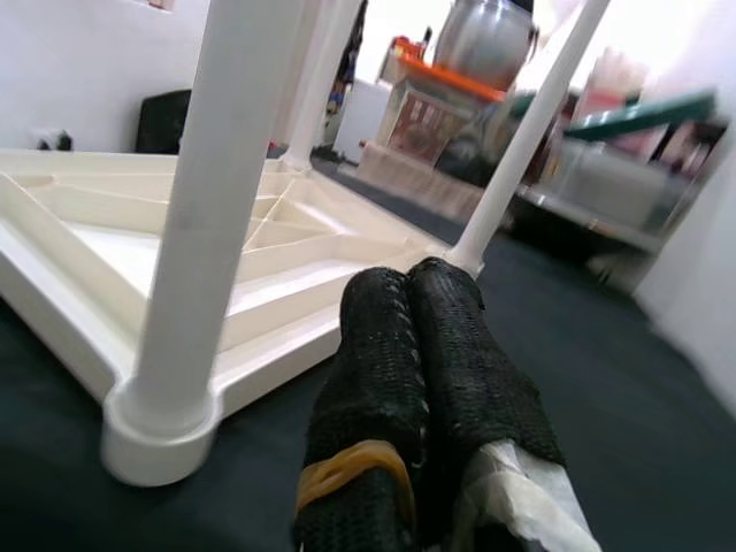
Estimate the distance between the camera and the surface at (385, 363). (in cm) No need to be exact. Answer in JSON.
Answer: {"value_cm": 6}
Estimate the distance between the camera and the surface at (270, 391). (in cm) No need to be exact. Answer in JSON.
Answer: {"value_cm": 30}
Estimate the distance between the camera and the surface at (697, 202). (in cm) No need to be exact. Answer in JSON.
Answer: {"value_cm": 93}
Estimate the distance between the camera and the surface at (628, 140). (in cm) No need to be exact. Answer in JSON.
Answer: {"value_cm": 101}
